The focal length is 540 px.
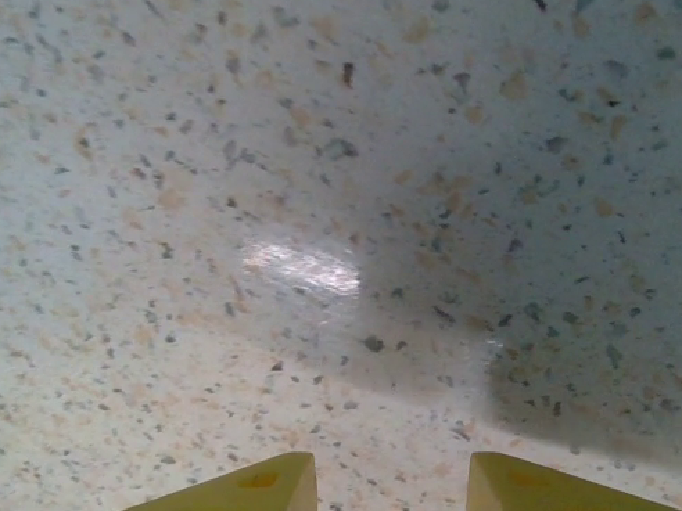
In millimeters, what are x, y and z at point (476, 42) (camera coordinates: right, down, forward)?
(19, -30, 77)

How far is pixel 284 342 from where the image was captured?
11.0 cm

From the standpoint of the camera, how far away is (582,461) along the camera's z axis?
9.5cm

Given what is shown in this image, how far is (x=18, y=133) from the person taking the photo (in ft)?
0.378

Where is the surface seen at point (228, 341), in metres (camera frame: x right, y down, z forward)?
(-0.024, 0.018, 0.116)

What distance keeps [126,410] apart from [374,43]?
0.106m

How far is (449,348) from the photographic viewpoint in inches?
3.81

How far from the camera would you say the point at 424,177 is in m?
0.087

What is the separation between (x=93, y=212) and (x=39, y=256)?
0.073ft

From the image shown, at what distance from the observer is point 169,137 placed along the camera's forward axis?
10.2 centimetres

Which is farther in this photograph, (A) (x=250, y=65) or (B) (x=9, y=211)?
(B) (x=9, y=211)

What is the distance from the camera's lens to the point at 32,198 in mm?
121

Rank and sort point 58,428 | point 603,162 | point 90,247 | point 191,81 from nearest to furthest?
point 603,162
point 191,81
point 90,247
point 58,428

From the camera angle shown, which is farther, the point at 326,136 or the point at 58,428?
the point at 58,428

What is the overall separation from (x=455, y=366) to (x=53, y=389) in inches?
4.22

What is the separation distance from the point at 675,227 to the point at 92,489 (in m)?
0.160

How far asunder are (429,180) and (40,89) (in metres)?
0.077

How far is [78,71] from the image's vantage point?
0.104 metres

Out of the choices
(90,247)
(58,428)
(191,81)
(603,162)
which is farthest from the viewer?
(58,428)

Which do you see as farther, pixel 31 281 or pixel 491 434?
pixel 31 281

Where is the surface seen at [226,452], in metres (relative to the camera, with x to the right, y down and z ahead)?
(-0.027, 0.047, 0.129)

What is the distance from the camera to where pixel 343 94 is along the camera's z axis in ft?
0.286

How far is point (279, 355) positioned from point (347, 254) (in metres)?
0.029
